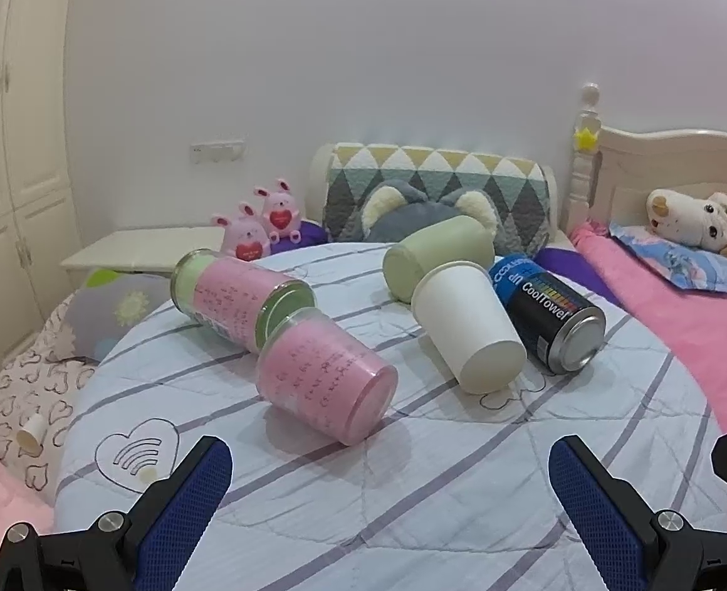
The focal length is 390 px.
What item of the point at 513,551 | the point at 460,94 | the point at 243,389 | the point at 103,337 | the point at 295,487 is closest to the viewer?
the point at 513,551

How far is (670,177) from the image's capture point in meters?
1.004

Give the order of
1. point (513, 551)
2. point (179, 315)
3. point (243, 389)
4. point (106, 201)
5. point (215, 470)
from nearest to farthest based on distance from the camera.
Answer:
point (215, 470)
point (513, 551)
point (243, 389)
point (179, 315)
point (106, 201)

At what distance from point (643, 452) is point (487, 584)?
148mm

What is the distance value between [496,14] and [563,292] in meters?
1.139

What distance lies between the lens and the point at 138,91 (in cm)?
125.3

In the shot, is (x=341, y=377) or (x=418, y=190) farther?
(x=418, y=190)

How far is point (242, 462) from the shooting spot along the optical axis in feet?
0.674

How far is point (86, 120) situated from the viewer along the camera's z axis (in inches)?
52.63

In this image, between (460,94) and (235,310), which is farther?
(460,94)

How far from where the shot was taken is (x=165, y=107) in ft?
4.185

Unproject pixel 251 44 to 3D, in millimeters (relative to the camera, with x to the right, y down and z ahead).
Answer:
(-406, -896, 1124)

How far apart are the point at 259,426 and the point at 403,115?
1.163m

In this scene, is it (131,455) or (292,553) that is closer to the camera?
(292,553)

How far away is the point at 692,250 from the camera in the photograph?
0.846m

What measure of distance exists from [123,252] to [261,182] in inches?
23.34

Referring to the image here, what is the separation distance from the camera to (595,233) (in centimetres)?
110.4

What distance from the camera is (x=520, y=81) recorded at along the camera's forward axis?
1.030 meters

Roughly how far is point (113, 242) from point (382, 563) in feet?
5.500

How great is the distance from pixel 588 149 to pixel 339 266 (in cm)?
101.2

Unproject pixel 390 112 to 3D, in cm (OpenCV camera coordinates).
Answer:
(7.9, -60.0, 116.7)

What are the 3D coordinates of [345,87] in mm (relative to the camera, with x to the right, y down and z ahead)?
(-69, -691, 1154)

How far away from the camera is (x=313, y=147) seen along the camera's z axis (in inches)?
49.91
